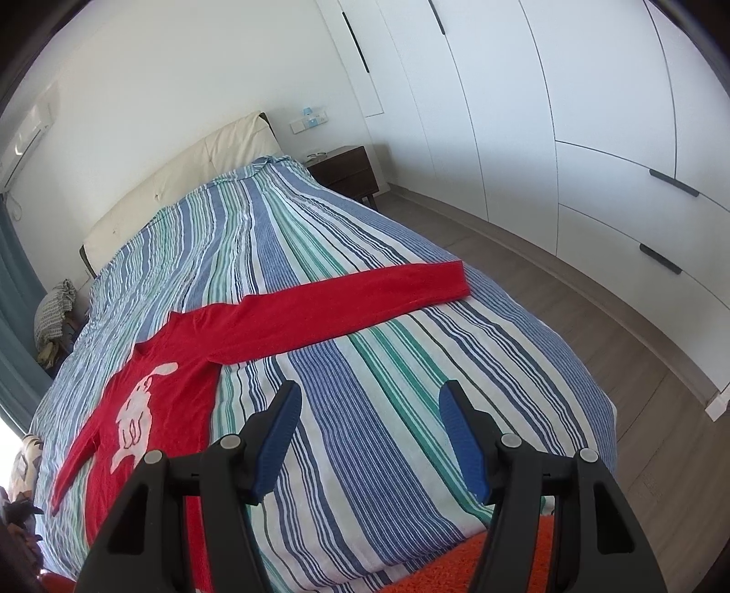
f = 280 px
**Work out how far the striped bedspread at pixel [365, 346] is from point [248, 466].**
21.6 cm

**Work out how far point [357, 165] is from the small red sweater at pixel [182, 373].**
155.9 cm

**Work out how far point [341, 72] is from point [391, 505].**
224.7 cm

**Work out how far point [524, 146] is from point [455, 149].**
41.8 cm

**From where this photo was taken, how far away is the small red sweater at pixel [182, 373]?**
34.1 cm

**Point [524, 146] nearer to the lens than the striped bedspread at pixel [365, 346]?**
No

